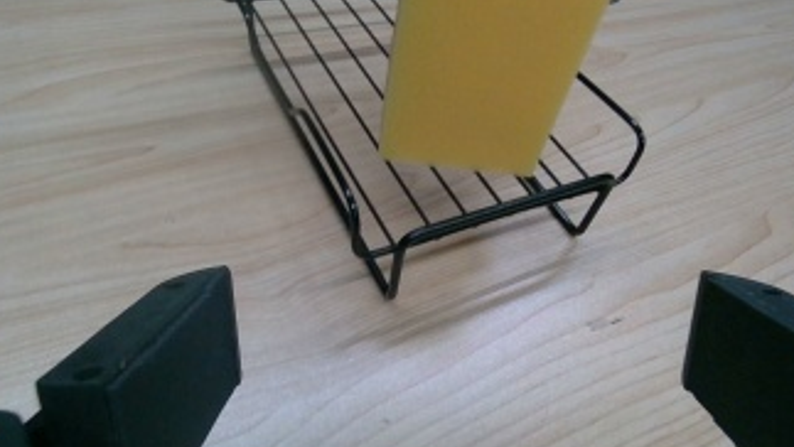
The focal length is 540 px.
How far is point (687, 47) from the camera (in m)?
0.414
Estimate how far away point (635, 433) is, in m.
0.212
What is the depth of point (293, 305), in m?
0.223
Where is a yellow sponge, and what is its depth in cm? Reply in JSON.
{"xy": [497, 23], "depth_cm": 18.3}
